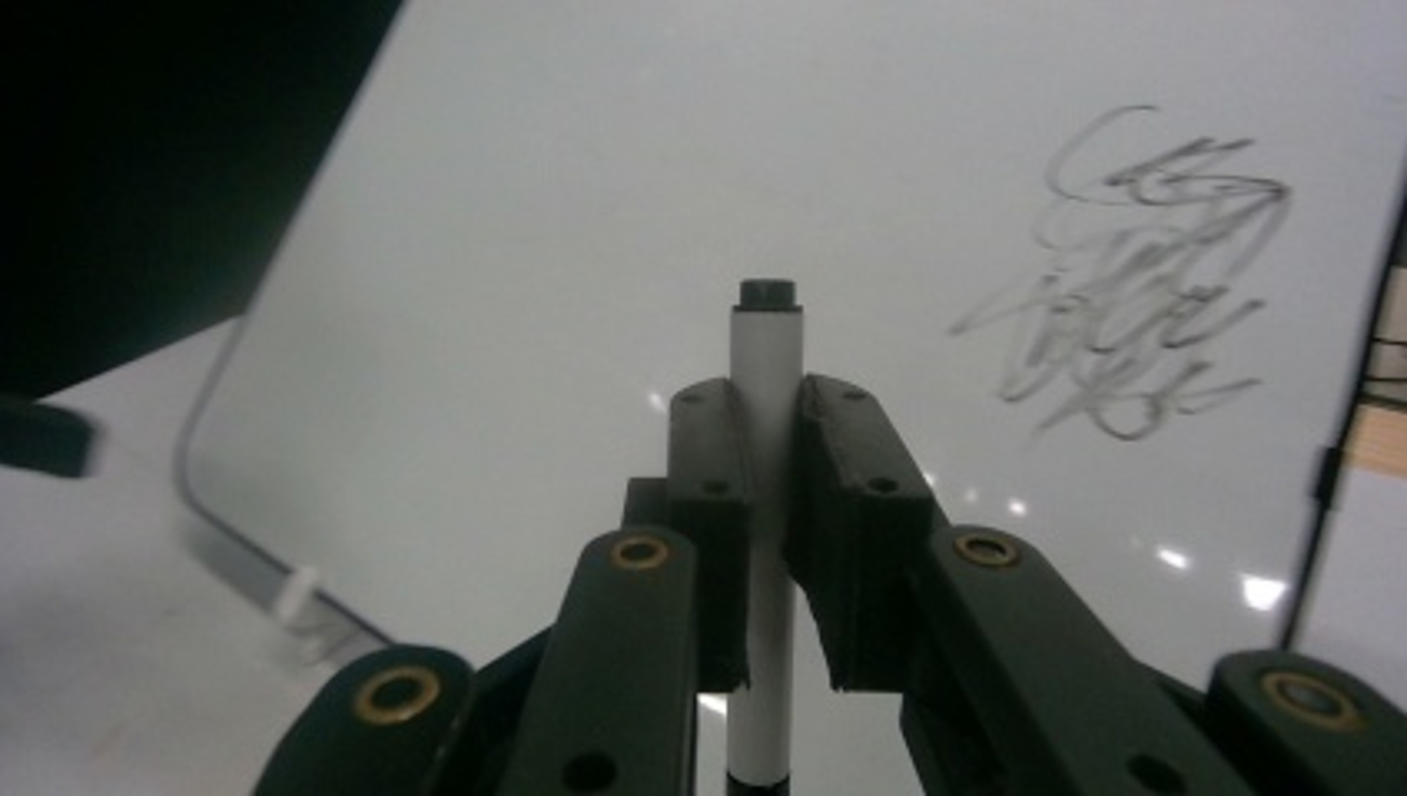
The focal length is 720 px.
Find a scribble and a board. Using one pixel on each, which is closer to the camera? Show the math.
Scribble: at (1146, 283), depth ≈ 18.6 cm
Board: at (665, 184), depth ≈ 26.1 cm
Comparison: 18.6 < 26.1
Closer: scribble
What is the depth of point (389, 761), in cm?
5.0
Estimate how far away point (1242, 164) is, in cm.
18.5
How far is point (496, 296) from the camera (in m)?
0.277
